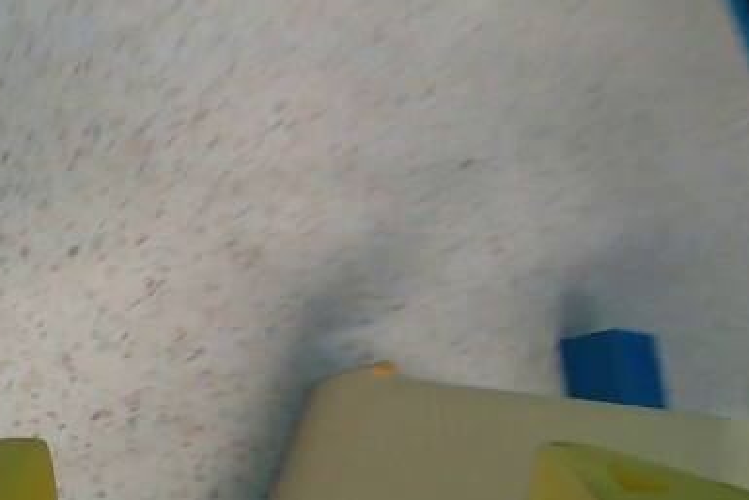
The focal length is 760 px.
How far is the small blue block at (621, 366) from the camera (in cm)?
32.8
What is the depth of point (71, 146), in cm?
25.3
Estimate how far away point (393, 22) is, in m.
0.371
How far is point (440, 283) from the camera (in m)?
0.332
